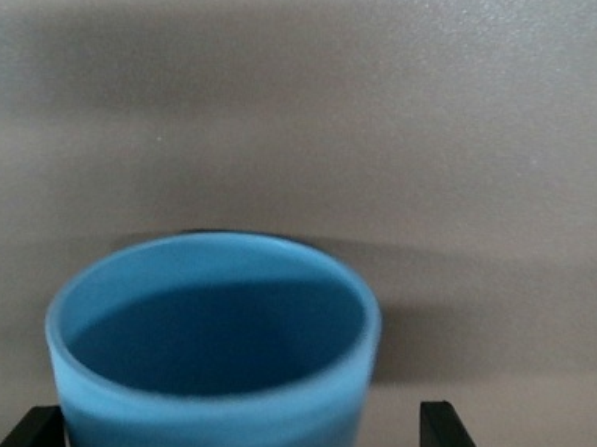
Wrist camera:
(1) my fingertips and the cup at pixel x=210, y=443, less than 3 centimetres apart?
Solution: No
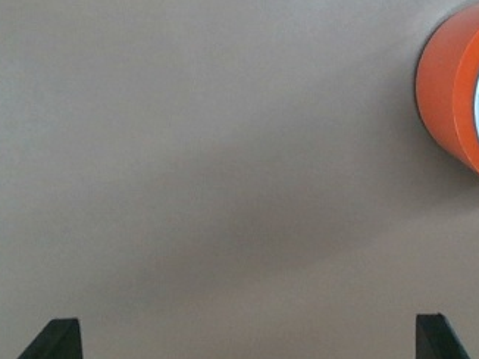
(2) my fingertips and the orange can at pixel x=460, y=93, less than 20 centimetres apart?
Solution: No
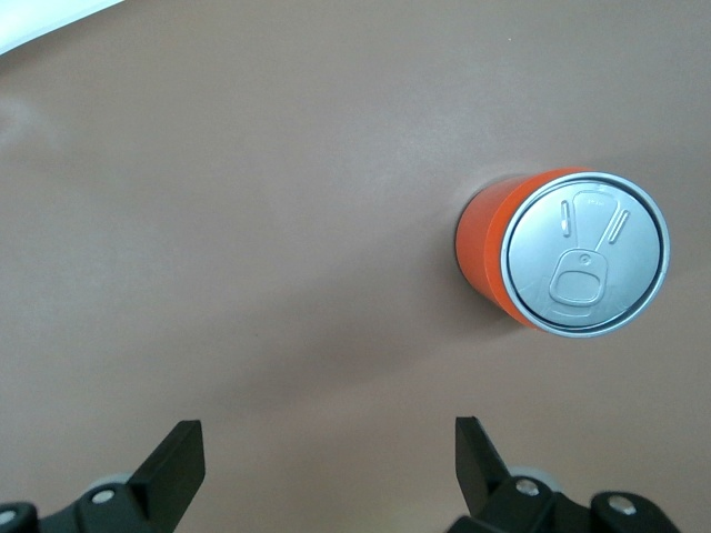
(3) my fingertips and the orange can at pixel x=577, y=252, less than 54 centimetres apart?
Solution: Yes
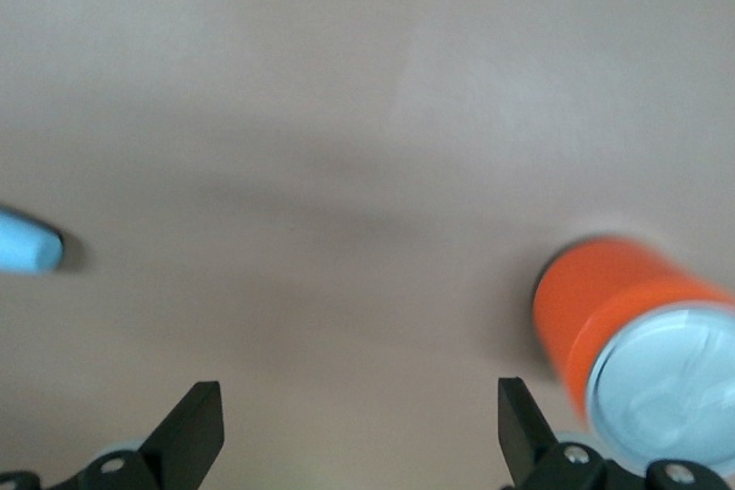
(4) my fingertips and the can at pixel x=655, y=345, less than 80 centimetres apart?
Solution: Yes
